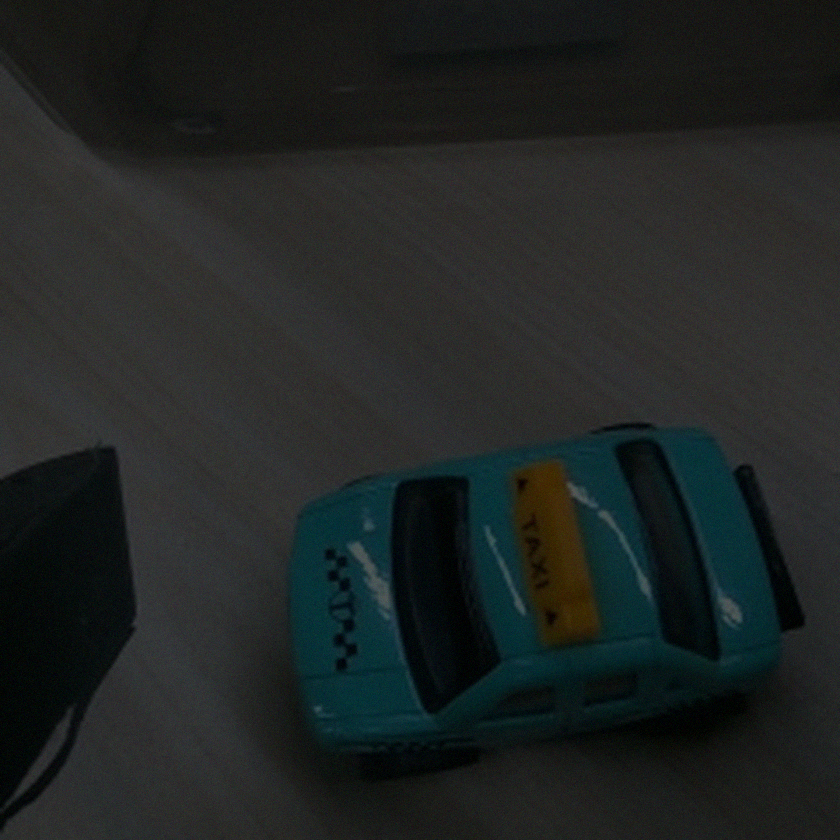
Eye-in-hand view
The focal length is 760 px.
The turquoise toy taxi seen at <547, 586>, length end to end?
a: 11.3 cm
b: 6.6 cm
b
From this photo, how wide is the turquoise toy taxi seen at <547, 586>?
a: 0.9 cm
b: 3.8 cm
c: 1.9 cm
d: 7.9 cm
b
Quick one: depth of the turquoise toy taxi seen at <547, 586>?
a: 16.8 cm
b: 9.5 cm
b
